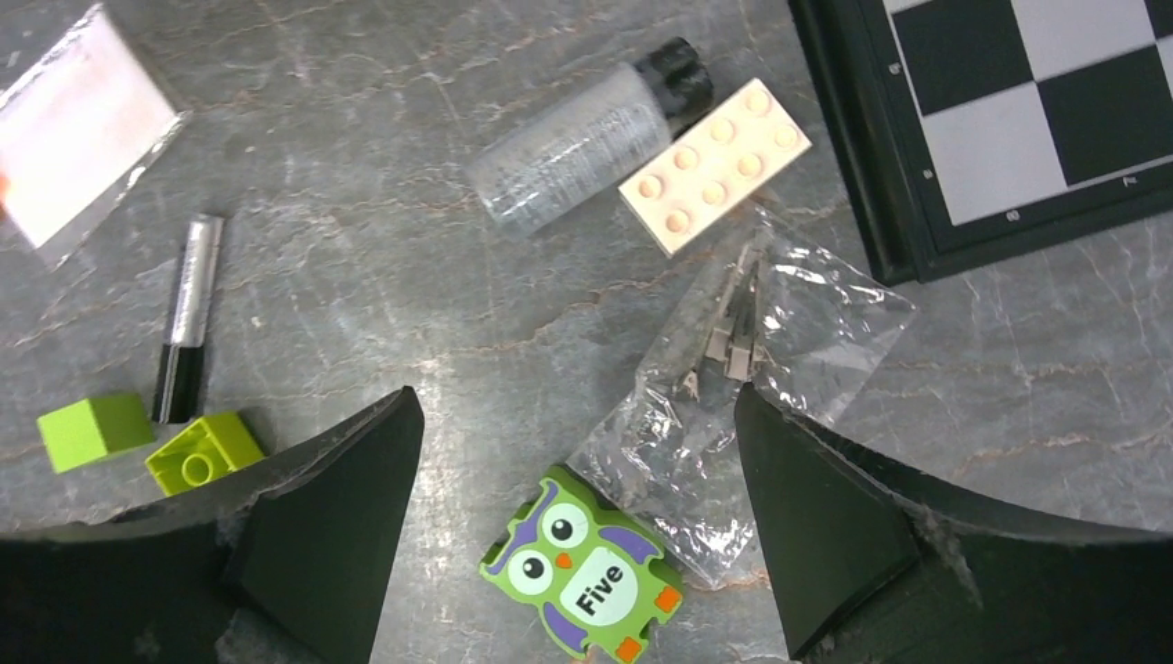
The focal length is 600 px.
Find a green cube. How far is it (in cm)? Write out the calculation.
Pixel: (100, 428)
Edges: (84, 399), (105, 457)
Span in pixels = sqrt((105 - 84)^2 + (457 - 399)^2) = 62 px
Physical span: about 2.5 cm
Depth = focal length * physical span / span in pixels = 600 * 2.5 / 62 = 24.2 cm
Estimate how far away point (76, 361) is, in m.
0.267
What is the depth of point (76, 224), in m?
0.265
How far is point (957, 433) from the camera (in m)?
0.227
